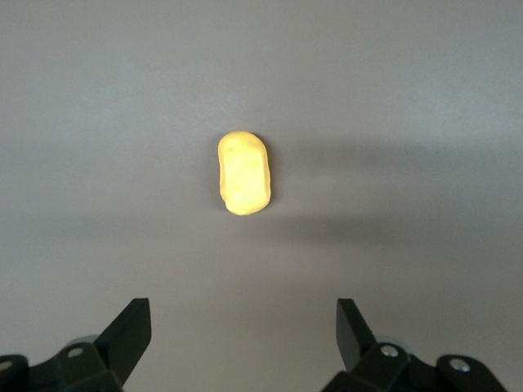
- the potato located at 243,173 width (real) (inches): 2.1
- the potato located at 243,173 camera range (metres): 0.315
